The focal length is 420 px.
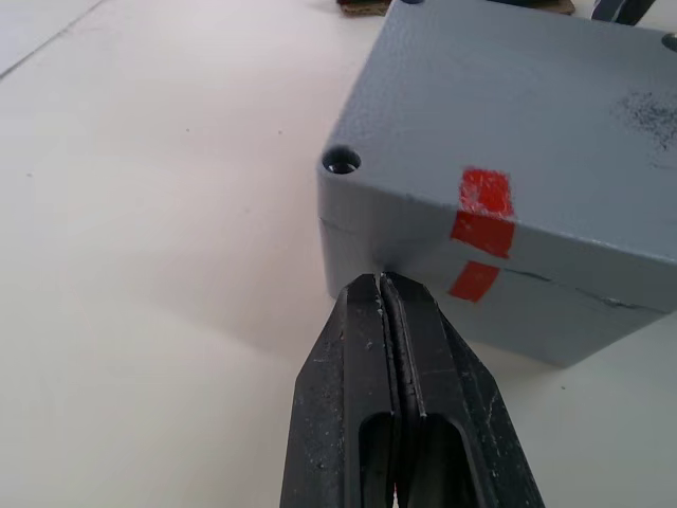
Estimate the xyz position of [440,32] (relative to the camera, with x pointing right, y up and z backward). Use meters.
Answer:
(0.025, 0.055, -0.103)

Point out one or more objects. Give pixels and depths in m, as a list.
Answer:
- lid (530, 115): 0.086 m

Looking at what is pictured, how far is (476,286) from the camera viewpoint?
0.09 meters

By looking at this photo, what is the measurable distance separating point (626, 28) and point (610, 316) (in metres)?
0.08

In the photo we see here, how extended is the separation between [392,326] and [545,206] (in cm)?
3.4

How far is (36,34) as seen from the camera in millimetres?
206

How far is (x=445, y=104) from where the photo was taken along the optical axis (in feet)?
0.29

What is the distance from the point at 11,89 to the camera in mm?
184

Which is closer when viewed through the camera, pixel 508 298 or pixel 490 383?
pixel 490 383

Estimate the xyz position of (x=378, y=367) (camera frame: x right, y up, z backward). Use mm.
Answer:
(6, -17, -63)

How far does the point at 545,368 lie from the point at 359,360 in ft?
0.25

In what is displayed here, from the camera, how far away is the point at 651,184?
7.7cm

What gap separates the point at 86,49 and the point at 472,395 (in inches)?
9.09

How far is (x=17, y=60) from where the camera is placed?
195mm

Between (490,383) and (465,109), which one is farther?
(465,109)

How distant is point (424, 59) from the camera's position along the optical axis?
97mm

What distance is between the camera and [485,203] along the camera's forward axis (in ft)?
0.24
